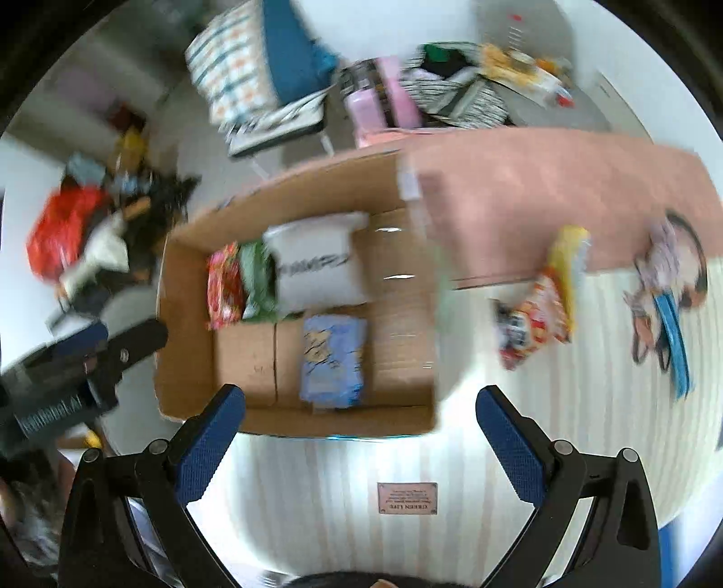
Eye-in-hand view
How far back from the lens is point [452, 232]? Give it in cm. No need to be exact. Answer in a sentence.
Point [452, 232] lies at roughly 31 cm from the camera.

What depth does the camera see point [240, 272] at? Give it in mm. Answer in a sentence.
Seen from the camera, point [240, 272] lies at a depth of 352 mm.

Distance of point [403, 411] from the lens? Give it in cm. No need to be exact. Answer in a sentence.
From the lens, point [403, 411] is about 25 cm away.

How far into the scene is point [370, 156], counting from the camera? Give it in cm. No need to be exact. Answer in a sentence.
In camera coordinates, point [370, 156] has a depth of 25 cm.

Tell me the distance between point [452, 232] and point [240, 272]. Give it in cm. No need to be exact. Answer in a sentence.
The segment joining point [452, 232] and point [240, 272] has a length of 28 cm.

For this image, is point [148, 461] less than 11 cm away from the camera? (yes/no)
Yes.

